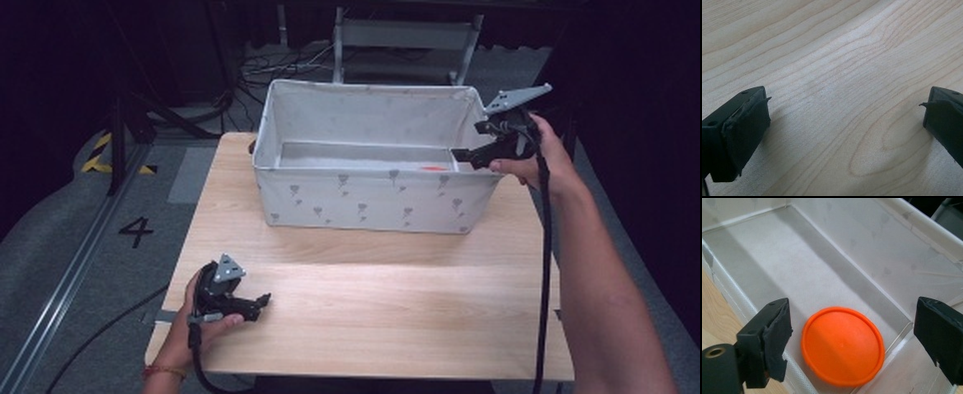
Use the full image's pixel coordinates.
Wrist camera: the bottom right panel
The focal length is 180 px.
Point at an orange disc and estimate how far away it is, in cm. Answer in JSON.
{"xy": [842, 344], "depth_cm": 29.7}
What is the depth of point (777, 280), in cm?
37.2
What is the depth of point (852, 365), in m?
0.285
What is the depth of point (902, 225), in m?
0.303
